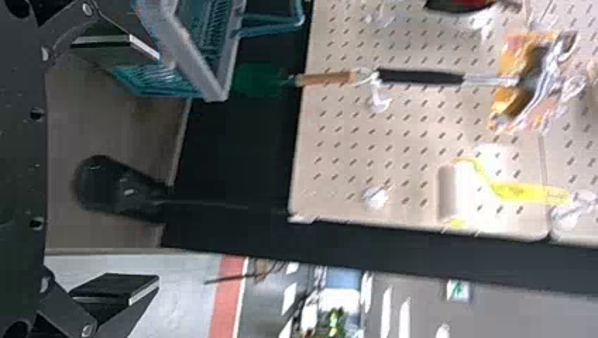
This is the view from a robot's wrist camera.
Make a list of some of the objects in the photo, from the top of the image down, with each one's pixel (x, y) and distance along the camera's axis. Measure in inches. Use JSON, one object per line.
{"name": "blue plastic basket", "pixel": [213, 26], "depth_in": 20.9}
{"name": "green tool with wooden handle", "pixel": [257, 80], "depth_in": 19.8}
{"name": "beige pegboard", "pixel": [344, 148], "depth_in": 20.7}
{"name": "paint roller", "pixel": [457, 179], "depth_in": 15.6}

